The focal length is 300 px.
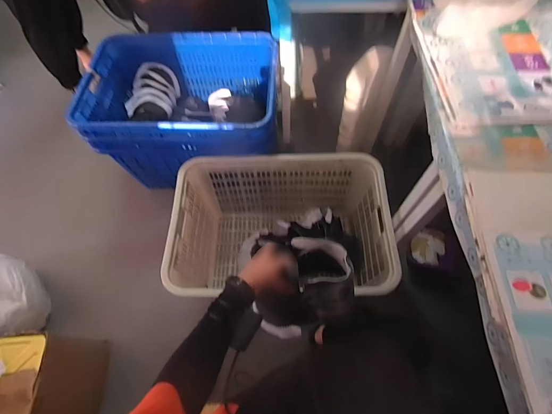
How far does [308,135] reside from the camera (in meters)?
1.960

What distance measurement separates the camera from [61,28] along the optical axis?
1.514m

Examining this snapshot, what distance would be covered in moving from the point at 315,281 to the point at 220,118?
990 millimetres

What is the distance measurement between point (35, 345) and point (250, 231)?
859 millimetres

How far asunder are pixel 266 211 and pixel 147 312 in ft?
3.450

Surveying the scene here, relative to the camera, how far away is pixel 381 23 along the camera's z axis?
81.43 inches

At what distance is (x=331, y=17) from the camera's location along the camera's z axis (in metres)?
2.127

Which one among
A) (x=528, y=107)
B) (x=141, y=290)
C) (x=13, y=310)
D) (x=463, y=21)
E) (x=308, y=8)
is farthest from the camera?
(x=141, y=290)

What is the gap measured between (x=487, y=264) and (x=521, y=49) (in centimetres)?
67.9

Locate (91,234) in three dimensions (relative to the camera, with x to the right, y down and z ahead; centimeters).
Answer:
(-102.2, 15.1, 166.1)

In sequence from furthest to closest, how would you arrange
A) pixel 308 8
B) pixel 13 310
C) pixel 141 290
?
1. pixel 141 290
2. pixel 13 310
3. pixel 308 8

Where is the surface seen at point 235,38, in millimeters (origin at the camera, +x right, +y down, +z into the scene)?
(-173, -724, 1292)

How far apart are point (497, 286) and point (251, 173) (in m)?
0.890

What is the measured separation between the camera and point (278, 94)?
1.353 m

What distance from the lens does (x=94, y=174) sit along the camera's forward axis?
67.25 inches

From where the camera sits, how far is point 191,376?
524 millimetres

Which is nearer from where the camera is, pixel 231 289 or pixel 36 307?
pixel 231 289

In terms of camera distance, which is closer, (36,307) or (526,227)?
(526,227)

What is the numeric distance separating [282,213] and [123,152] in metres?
0.741

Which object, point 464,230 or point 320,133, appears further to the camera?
point 320,133

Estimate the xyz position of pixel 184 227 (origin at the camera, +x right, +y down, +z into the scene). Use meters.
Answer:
(-0.334, 0.075, 1.099)

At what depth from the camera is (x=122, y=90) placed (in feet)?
4.465

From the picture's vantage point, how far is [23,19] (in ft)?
4.519
